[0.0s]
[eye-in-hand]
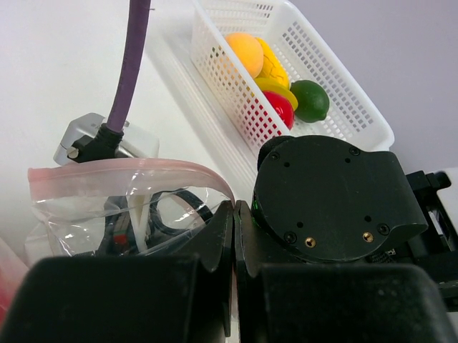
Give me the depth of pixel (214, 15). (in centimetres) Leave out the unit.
45
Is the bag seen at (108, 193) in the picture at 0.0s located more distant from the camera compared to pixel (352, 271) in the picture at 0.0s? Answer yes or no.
Yes.
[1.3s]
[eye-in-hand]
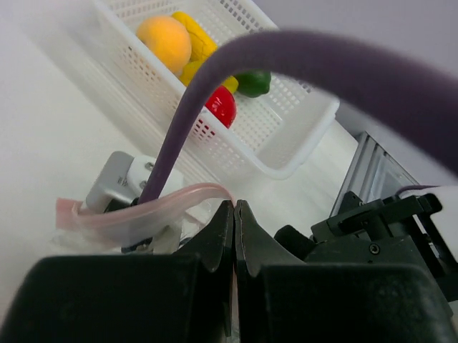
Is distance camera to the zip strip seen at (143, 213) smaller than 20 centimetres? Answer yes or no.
Yes.
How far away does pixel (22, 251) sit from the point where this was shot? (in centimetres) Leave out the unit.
27
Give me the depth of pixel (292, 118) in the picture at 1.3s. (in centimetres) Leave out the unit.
52
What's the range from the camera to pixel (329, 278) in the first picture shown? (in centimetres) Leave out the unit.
3
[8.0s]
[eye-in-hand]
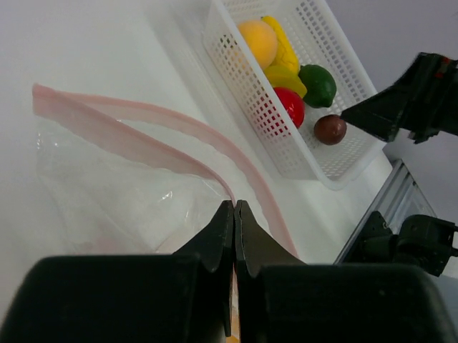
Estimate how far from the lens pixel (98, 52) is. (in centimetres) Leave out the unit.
36
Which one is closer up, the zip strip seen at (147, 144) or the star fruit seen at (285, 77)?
zip strip
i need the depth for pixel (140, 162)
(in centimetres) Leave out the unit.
34
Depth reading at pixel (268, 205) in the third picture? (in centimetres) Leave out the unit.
45
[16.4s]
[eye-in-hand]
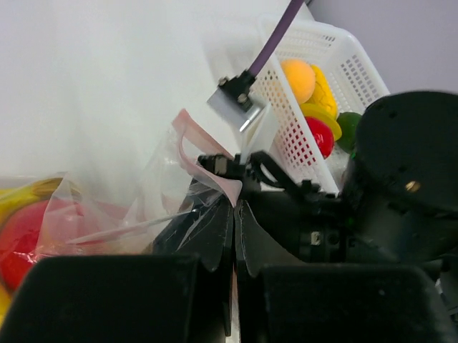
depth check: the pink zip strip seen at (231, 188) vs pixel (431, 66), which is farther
pixel (431, 66)
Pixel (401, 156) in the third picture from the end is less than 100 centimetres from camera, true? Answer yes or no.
Yes.
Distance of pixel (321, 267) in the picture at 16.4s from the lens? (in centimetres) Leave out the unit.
3
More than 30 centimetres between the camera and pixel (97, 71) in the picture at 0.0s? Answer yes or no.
Yes.
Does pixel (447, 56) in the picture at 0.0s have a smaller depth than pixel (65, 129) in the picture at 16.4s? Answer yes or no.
No.
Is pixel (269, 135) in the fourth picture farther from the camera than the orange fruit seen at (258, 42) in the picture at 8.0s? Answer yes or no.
No.
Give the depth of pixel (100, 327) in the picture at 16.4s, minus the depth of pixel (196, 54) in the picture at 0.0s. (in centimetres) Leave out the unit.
-41
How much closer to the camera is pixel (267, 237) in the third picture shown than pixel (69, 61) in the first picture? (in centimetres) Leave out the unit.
26
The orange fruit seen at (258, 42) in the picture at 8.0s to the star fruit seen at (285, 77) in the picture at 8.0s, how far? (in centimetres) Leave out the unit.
7
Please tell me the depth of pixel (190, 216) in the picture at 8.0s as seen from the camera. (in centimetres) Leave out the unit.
36
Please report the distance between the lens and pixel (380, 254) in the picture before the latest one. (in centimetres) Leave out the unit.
49
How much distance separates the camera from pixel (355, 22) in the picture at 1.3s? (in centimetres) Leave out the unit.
55
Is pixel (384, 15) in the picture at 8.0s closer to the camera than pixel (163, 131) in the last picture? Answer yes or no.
No.
